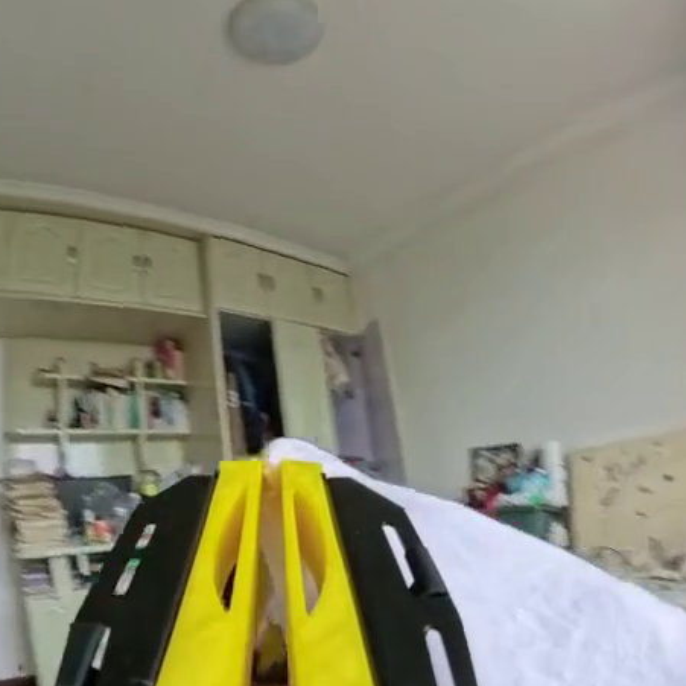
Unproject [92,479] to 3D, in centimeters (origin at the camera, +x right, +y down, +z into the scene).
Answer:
(-133.8, 67.7, 193.3)

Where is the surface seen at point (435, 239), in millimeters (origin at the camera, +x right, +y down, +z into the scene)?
(631, -711, 2938)

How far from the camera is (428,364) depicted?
110.90 inches

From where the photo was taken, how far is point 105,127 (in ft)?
6.170

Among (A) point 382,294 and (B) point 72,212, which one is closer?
(B) point 72,212

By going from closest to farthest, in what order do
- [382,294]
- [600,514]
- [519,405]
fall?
[600,514], [519,405], [382,294]

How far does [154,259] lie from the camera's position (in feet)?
8.039

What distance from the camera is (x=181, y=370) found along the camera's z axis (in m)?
2.640

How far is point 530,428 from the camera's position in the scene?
227.1 centimetres

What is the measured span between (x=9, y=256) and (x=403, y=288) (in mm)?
2476

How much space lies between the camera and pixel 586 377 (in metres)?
2.097

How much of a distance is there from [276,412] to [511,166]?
2.135 meters

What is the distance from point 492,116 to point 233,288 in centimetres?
181.4

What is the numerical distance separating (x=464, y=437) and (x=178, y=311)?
1.867 m

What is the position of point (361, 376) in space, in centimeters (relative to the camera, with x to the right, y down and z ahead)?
(13.7, 24.1, 318.9)

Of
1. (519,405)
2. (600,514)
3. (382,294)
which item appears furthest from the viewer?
(382,294)

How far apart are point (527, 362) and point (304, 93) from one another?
1799mm

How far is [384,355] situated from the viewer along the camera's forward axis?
116.34 inches

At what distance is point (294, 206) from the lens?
278.5 cm

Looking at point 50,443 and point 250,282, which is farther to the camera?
point 250,282

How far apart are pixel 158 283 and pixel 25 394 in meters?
1.050

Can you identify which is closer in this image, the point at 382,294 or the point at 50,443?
the point at 50,443

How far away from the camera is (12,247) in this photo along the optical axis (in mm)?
1920
